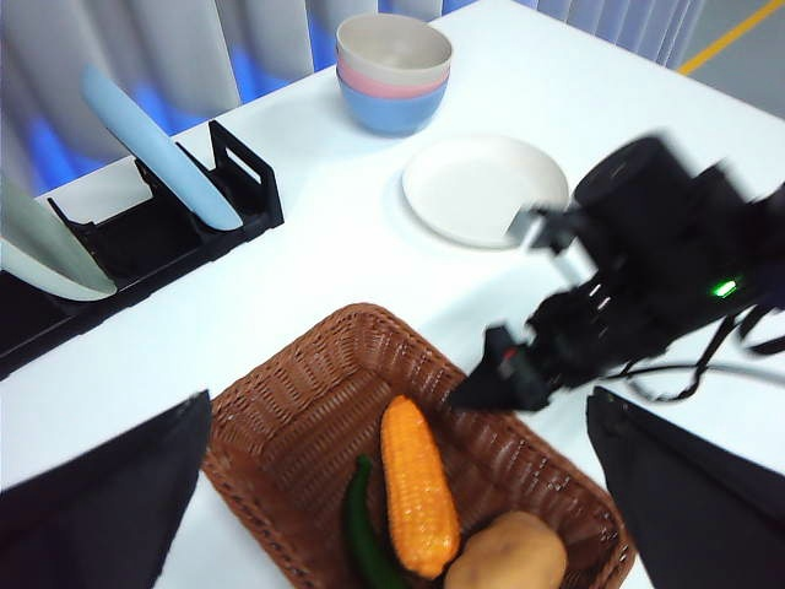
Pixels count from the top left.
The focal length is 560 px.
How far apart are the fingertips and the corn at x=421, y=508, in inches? Approximately 11.8in.
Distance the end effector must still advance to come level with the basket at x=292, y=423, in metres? Approximately 0.309m.
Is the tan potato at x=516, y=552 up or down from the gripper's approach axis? Down.
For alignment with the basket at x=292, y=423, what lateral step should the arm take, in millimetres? 97mm left.
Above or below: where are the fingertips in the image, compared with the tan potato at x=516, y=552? Above.
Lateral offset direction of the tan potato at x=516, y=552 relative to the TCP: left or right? Right.
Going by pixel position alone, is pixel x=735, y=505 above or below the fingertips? Below.
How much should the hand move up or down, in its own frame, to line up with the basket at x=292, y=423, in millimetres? 209mm down.
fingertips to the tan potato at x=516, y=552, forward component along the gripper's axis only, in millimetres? Approximately 176mm.
